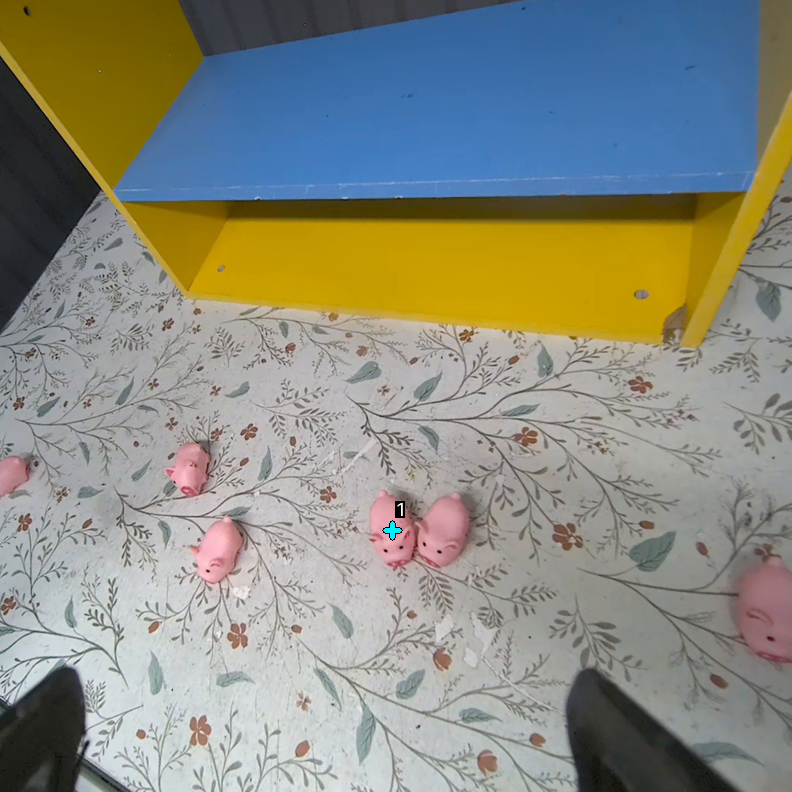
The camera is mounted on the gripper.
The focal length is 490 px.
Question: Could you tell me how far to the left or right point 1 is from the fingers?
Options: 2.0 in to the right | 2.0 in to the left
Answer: 2.0 in to the right

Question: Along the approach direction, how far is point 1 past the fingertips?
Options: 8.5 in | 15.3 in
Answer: 8.5 in

